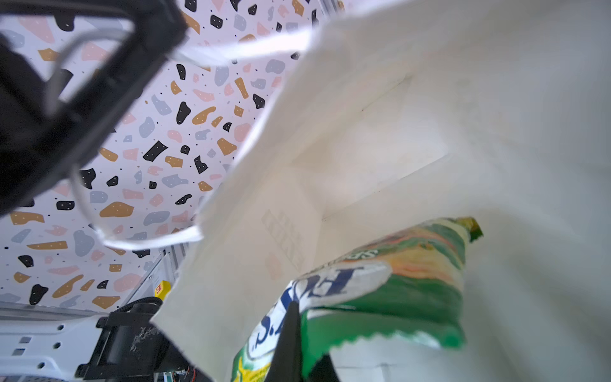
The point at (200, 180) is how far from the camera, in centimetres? Close to 59.2 cm.
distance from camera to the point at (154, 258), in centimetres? 59.7 cm or so.
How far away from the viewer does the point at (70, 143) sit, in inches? 2.7 in from the camera.
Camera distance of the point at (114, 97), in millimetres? Around 73 mm.
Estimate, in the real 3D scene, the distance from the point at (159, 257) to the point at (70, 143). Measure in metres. Estimated: 0.647 m.
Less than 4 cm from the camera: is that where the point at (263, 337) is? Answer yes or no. No.
